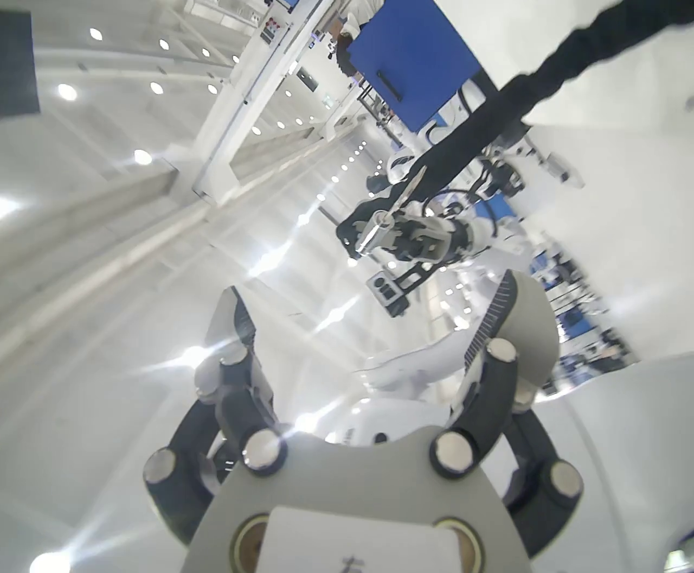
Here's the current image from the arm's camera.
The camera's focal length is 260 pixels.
What distance separates the spot seen at (374, 233) from the camera? Say it as you would aloud.
Answer: Twenty-eight centimetres
farther from camera: the spot at pixel (599, 94) or the spot at pixel (437, 413)?
Answer: The spot at pixel (437, 413)
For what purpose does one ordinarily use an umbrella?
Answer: An umbrella is ordinarily used to keep a person dry in the rain.
From the spot at pixel (532, 58), how far is the spot at pixel (475, 256)? Say it as you would aloud.
Answer: Thirty centimetres
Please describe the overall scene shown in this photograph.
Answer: The photograph shows a tilted view of a large, bright indoor space with a white ceiling and many lights. An open two-fingered gripper occupies the foreground, with another robotic arm visible beyond it. A blue panel and assorted equipment appear in the background.
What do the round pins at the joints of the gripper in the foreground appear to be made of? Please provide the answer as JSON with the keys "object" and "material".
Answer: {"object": "round joint pins", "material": "metal"}
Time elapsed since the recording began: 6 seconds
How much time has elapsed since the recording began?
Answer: 6 seconds
Length of the straight line joining the spot at pixel (599, 94) and the spot seen at (374, 233)? Say it as you would aloud.
Answer: Thirty-one centimetres
